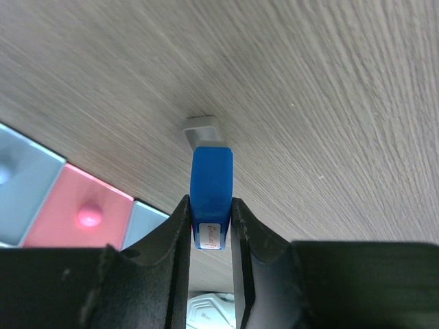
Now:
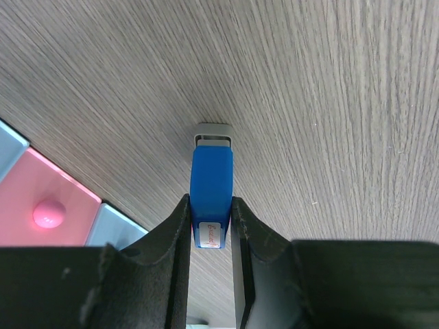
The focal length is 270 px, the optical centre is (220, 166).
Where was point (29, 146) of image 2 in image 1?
[66, 162]
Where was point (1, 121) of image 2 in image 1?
[42, 146]
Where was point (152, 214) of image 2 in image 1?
hidden
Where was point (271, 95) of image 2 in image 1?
[243, 87]
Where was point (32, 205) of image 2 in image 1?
[76, 209]
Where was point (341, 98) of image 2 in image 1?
[308, 77]
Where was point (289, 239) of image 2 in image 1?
[310, 214]
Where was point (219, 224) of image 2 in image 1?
moved
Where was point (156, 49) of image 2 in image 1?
[134, 69]
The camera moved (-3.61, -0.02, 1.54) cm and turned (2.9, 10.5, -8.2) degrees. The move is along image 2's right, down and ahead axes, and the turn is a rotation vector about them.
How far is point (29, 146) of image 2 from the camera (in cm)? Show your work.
Match in image 1: (66, 162)
Lens distortion: small
Without the rotation = (66, 162) rotated by (-2.9, -10.5, 8.2) degrees = (-6, 147)
Disparity in x = -6 - 29 = -35 px
Pixels from centre = -6 - 220 = -226 px
Depth = (focal length * move right - pixels from centre * move ahead) / disparity = (270 * (-3.61) - (-226) * 1.54) / (-35) = (-974.7 - (-348.04)) / (-35) = -626.66 / (-35) = 17.9 cm
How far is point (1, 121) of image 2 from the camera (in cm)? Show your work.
Match in image 1: (42, 146)
Lens distortion: small
Without the rotation = (42, 146) rotated by (-2.9, -10.5, 8.2) degrees = (-34, 125)
Disparity in x = -34 - 1 = -35 px
Pixels from centre = -34 - 220 = -254 px
Depth = (focal length * move right - pixels from centre * move ahead) / disparity = (270 * (-3.61) - (-254) * 1.54) / (-35) = (-974.7 - (-391.16)) / (-35) = -583.54 / (-35) = 16.7 cm
